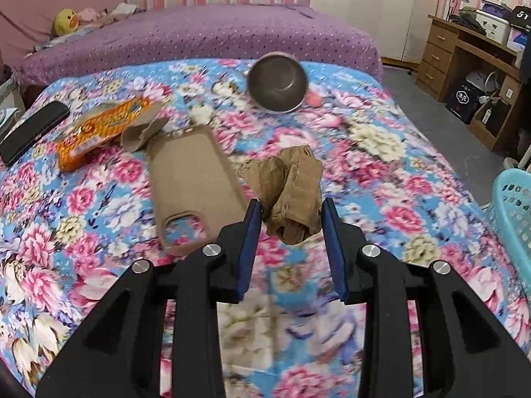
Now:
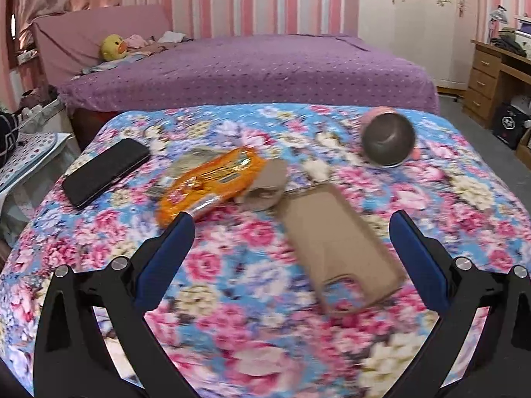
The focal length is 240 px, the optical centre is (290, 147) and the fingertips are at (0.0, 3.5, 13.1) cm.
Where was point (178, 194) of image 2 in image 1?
[71, 138]
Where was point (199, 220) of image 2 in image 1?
[89, 162]
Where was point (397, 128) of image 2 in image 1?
[286, 72]
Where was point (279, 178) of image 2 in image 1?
[149, 117]
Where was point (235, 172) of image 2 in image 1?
[124, 119]
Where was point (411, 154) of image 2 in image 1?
[307, 101]
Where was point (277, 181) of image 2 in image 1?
[146, 119]
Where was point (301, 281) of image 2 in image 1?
[150, 215]
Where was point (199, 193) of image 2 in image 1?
[87, 136]
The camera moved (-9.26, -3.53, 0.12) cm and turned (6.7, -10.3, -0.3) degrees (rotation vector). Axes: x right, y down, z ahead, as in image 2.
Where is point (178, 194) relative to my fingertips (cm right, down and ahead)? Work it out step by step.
Match in image 1: (71, 138)
Lens distortion: too large to triangulate
Depth ≈ 21.7 cm
Right of the camera ≈ -11.2 cm
Down from the camera ≈ 4.7 cm
From the fingertips = (right, down, depth) − fingertips = (-11.2, 4.7, 21.7) − (0.0, 3.5, 13.1) = (-11.2, 1.2, 8.6) cm
Between the fingers? no
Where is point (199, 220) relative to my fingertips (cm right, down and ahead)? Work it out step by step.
Match in image 1: (89, 162)
Lens distortion: too large to triangulate
Depth ≈ 22.9 cm
Right of the camera ≈ -9.5 cm
Down from the camera ≈ 7.6 cm
From the fingertips = (right, down, depth) − fingertips = (-9.5, 7.6, 22.9) − (0.0, 3.5, 13.1) = (-9.5, 4.1, 9.8) cm
Between the fingers? no
